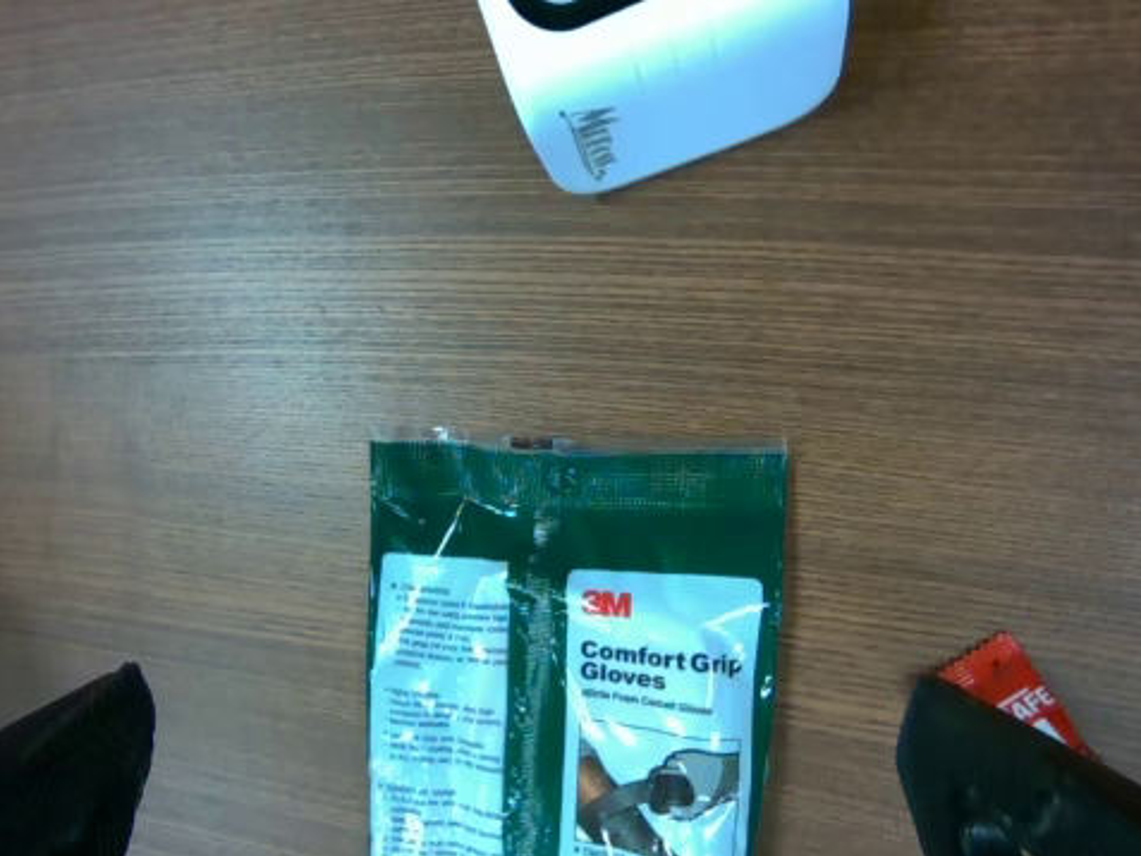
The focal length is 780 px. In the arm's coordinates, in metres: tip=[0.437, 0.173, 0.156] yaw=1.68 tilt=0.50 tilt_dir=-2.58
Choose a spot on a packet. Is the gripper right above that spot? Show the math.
Packet: at (577, 565)
Going straight down, the gripper lands at: (640, 550)
Gap right in the image ≈ -0.020 m
Gap up in the image ≈ -0.006 m
Image right, in the arm's axes = (cos(yaw), sin(yaw)) = (cos(1.68), sin(1.68)) = (-0.109, 0.994)
Image up, in the arm's axes = (-sin(yaw), cos(yaw)) = (-0.994, -0.109)
Move = gap right × image right + gap up × image up = -0.020 × (-0.109, 0.994) + (-0.006) × (-0.994, -0.109) = (0.008, -0.019) m
Goal = tip + move = (0.437, 0.173) + (0.008, -0.019) = (0.445, 0.154) m
Length of the move = √(0.008² + (-0.019)²) = 0.021 m
Lined up (within 0.02 m)? 0.021 ≥ 0.02, so no
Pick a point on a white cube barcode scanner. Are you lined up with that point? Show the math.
White cube barcode scanner: at (654, 82)
Going straight down, the gripper lands at: (640, 550)
Gap right in the image ≈ 0.007 m
Gap up in the image ≈ 0.127 m
Image right, in the arm's axes = (cos(yaw), sin(yaw)) = (cos(1.68), sin(1.68)) = (-0.109, 0.994)
Image up, in the arm's axes = (-sin(yaw), cos(yaw)) = (-0.994, -0.109)
Move = gap right × image right + gap up × image up = 0.007 × (-0.109, 0.994) + 0.127 × (-0.994, -0.109) = (-0.127, -0.007) m
Goal = tip + move = (0.437, 0.173) + (-0.127, -0.007) = (0.310, 0.166) m
Length of the move = √((-0.127)² + (-0.007)²) = 0.127 m
Lined up (within 0.02 m)? 0.127 ≥ 0.02, so no
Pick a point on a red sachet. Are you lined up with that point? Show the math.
Red sachet: at (993, 670)
Going straight down, the gripper lands at: (640, 550)
Gap right in the image ≈ 0.103 m
Gap up in the image ≈ -0.032 m
Image right, in the arm's axes = (cos(yaw), sin(yaw)) = (cos(1.68), sin(1.68)) = (-0.109, 0.994)
Image up, in the arm's axes = (-sin(yaw), cos(yaw)) = (-0.994, -0.109)
Move = gap right × image right + gap up × image up = 0.103 × (-0.109, 0.994) + (-0.032) × (-0.994, -0.109) = (0.021, 0.106) m
Goal = tip + move = (0.437, 0.173) + (0.021, 0.106) = (0.458, 0.279) m
Length of the move = √(0.021² + 0.106²) = 0.108 m
Lined up (within 0.02 m)? 0.108 ≥ 0.02, so no
